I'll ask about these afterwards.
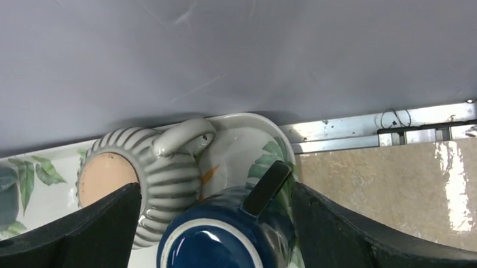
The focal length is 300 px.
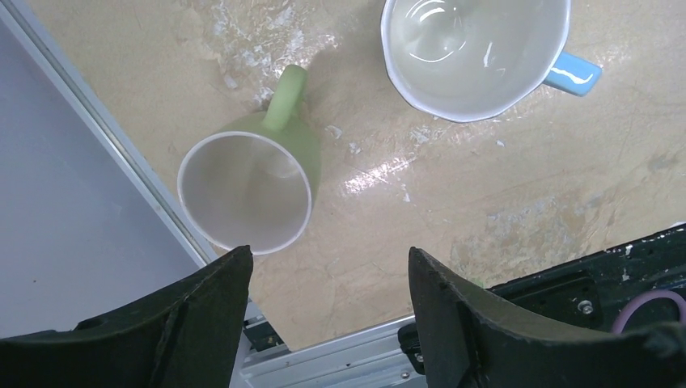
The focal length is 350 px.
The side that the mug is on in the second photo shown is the right.
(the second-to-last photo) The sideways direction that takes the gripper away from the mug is right.
